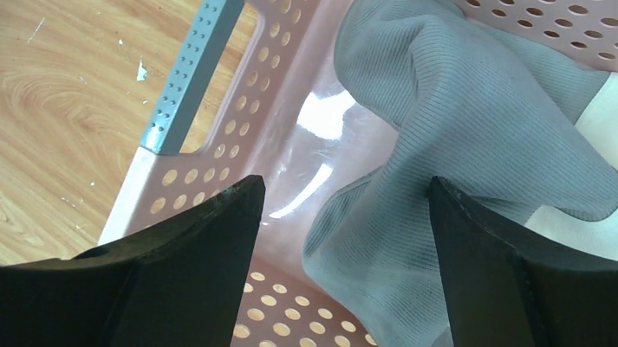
Prompt: Should the operator aim the camera further right or left to push the grey handle at (x=191, y=61) out of the frame sooner?
Response: right

Prompt: Would shifting the gripper slightly rightward, as seen by the camera, bring it nearer to the light grey briefs at (x=482, y=131)?
Response: yes

Prompt: If x-coordinates increased from the right edge toward the left edge, would the grey handle at (x=191, y=61) have a lower x-coordinate than the light grey briefs at (x=482, y=131)?
Response: no

